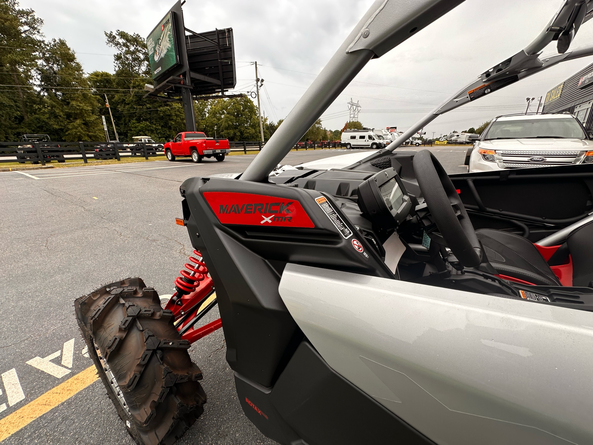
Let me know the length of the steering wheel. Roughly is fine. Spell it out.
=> Three hundred fifty-six millimetres
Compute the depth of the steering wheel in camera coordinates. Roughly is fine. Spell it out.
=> Nine hundred millimetres
